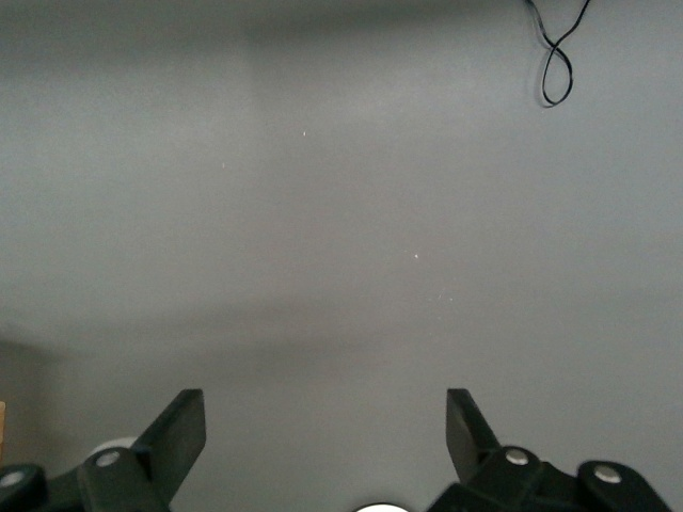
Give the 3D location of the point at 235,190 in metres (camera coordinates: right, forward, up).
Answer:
(-0.155, 0.588, 0.096)

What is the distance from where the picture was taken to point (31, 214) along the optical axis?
60.1 cm

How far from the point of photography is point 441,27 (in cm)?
53.9

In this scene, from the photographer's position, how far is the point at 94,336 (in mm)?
641

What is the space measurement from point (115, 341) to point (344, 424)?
38.4cm

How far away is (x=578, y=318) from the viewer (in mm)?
623

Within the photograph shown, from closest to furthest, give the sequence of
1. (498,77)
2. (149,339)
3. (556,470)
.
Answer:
(556,470), (498,77), (149,339)

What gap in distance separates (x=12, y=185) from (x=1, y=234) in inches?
3.05

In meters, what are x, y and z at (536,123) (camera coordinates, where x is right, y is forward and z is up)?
(0.263, 0.563, 0.185)

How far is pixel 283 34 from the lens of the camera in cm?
54.3

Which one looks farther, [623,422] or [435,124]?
[623,422]

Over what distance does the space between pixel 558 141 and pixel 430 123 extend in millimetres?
180

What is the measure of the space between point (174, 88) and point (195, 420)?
53.6 centimetres

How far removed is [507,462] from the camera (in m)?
0.101

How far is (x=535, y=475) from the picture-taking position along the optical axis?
9.7 centimetres

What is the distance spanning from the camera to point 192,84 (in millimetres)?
558

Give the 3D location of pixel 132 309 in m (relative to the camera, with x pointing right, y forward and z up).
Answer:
(-0.324, 0.630, -0.080)

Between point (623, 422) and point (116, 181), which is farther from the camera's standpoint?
point (623, 422)

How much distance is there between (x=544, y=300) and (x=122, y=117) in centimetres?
66.4

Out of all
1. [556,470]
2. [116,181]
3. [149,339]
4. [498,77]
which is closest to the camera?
[556,470]

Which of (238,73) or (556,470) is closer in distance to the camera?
(556,470)

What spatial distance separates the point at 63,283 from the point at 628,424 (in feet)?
3.003

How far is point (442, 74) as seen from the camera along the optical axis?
0.551 m
